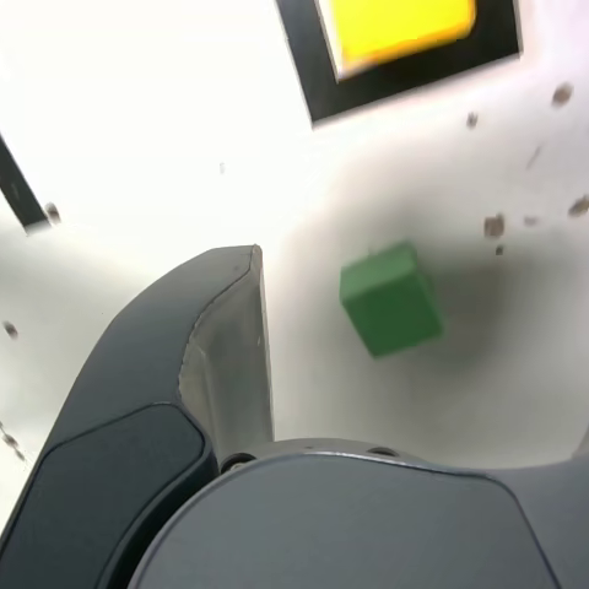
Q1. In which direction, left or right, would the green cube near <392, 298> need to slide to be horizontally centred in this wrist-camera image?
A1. left

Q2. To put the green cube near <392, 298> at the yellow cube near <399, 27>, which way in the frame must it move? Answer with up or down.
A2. up

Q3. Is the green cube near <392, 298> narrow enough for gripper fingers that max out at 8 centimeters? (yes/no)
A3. Yes.

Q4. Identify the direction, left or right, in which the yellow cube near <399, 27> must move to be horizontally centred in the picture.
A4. left

